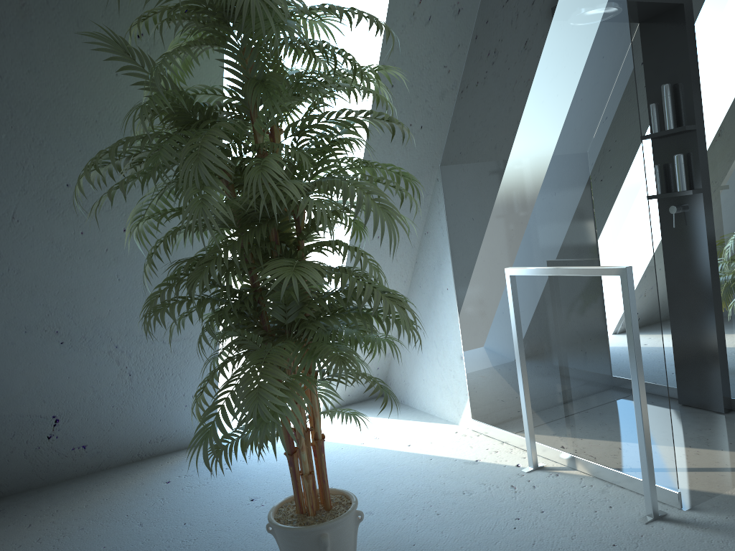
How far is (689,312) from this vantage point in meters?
3.12

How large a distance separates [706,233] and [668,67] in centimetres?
81

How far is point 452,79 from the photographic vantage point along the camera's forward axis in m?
2.91

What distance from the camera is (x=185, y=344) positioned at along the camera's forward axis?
3.17 m

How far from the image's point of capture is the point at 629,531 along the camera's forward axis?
209 cm

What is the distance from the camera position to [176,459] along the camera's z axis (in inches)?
137

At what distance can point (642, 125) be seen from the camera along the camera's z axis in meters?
3.27

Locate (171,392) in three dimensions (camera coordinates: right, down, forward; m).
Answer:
(-1.02, 0.61, 3.33)

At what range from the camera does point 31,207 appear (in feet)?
7.91

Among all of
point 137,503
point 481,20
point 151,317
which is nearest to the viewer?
point 151,317

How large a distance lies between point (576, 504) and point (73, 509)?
87.9 inches

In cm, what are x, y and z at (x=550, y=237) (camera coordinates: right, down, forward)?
(73, -15, 256)

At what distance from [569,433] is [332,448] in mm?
1245

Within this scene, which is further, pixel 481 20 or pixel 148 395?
pixel 148 395

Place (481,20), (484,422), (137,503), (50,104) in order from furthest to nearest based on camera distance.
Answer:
(484,422) → (137,503) → (481,20) → (50,104)

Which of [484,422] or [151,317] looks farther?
[484,422]

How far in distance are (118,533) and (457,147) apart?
225 centimetres

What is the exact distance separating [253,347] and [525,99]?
151cm

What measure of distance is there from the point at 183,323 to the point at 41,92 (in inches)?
37.8

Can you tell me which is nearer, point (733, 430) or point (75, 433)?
point (733, 430)

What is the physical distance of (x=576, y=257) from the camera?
2.44 meters

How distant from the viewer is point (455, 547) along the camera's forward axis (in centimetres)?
214

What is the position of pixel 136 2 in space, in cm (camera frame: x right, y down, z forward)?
(-78, -92, 215)
